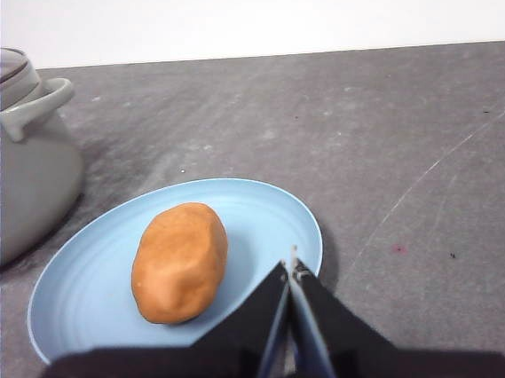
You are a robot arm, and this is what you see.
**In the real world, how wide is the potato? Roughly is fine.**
56 mm

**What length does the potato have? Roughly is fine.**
81 mm

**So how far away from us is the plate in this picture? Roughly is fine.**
304 mm

